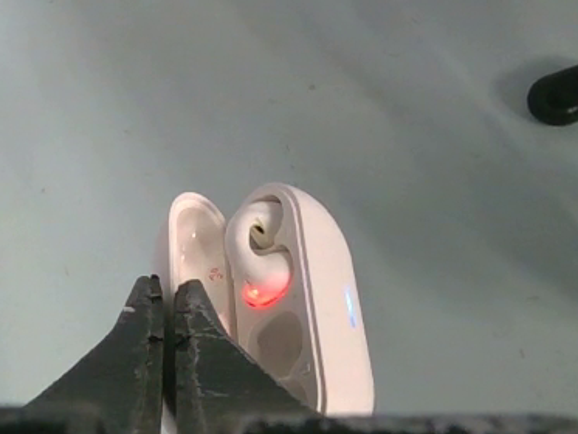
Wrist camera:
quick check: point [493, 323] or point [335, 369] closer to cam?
Closer: point [335, 369]
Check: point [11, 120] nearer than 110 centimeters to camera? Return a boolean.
true
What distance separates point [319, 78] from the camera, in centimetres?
Somewhere near 52.1 centimeters.
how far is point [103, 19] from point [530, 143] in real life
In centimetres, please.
That's roughly 34.4 centimeters.
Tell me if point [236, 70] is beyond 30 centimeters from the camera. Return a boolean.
true
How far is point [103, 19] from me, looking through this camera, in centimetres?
Around 53.7 centimeters.
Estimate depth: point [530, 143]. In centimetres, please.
About 50.3 centimeters from the camera.
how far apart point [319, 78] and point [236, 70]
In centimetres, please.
It's about 6.5 centimeters.
